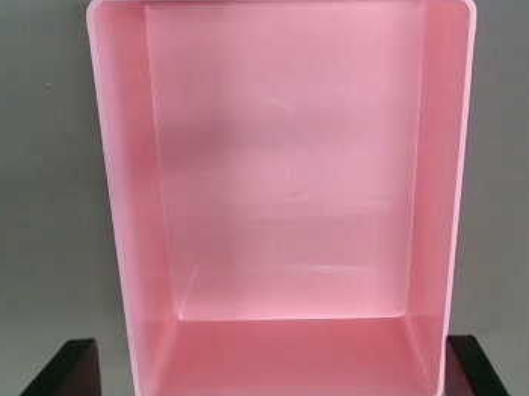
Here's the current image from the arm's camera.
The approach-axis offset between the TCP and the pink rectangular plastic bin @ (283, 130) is 329 millimetres.
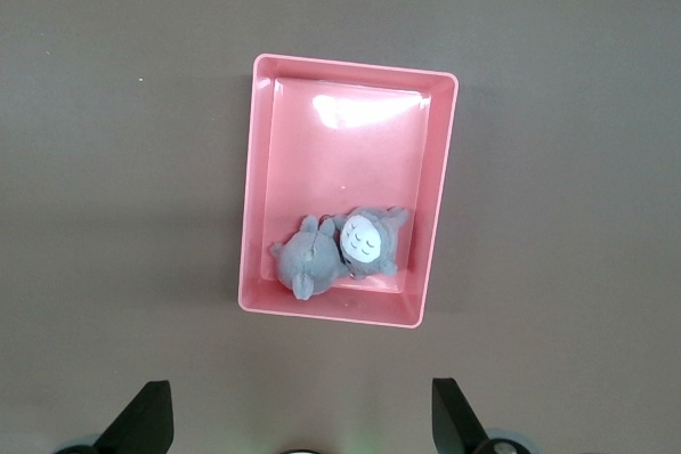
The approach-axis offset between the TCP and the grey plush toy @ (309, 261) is 429 millimetres.
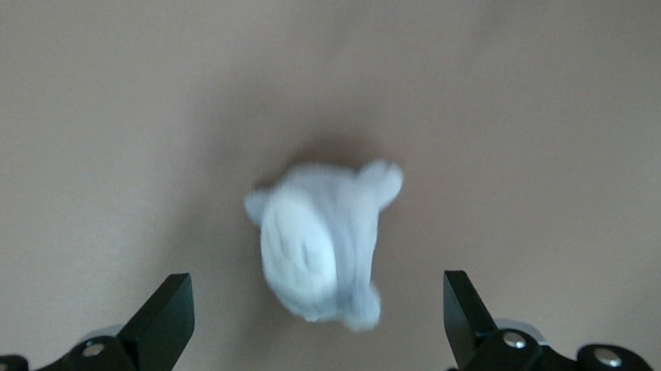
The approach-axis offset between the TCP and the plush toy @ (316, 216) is 72 millimetres.
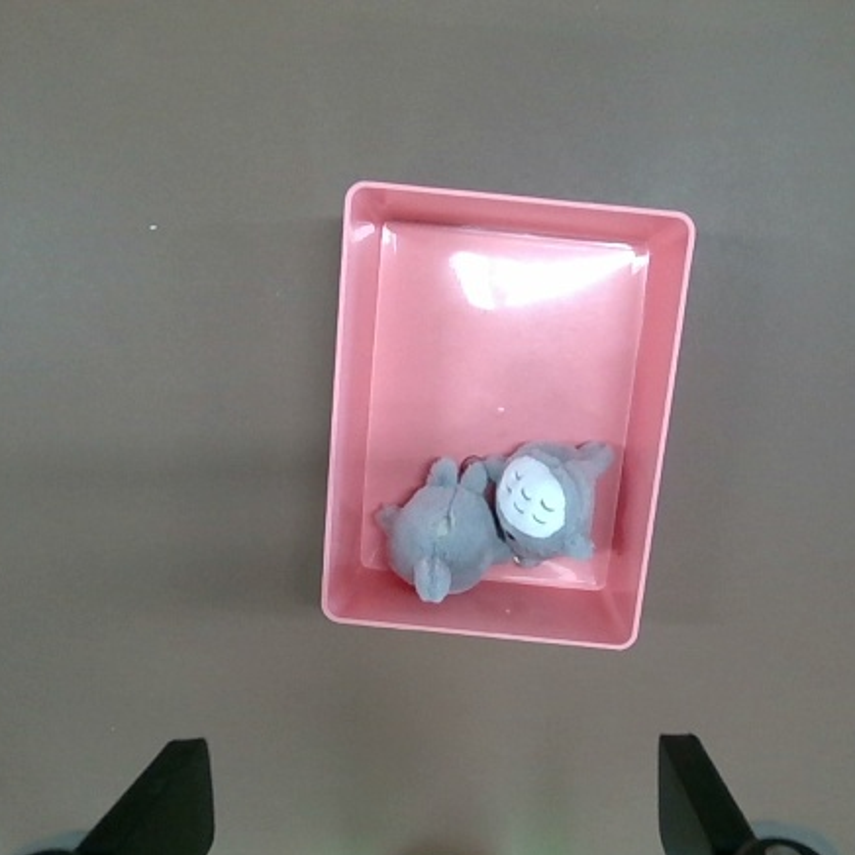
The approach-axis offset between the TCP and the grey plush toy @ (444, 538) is 430 millimetres.
